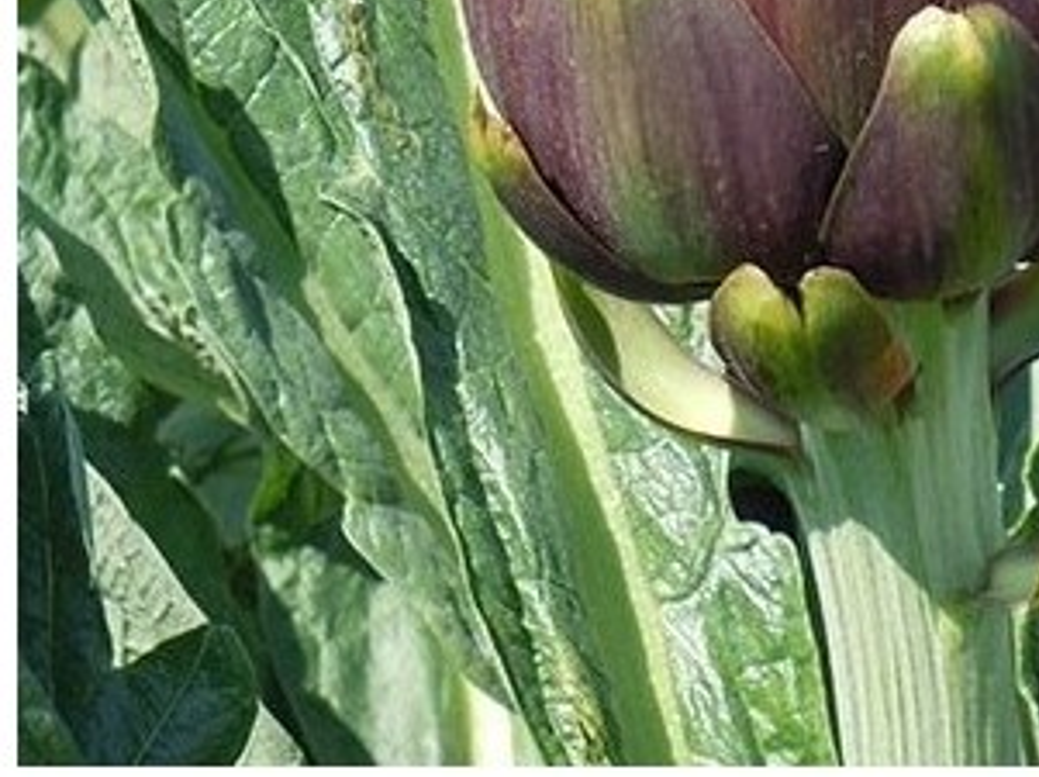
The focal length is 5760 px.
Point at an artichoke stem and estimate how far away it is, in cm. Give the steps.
Pixel: (916, 561)
Edge pixels: (913, 305), (916, 764)
Apparent size = √((916 - 913)² + (764 - 305)²) = 459 px
Physical size ≈ 5.0 cm
Distance from the camera = focal length · physical size / apparent size = 5760 · 5.0 / 459 = 62.7 cm
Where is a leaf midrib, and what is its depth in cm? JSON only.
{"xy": [443, 12], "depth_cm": 71.8}
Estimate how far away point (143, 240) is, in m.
0.787
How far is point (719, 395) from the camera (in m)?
0.634
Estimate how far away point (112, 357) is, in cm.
77.2
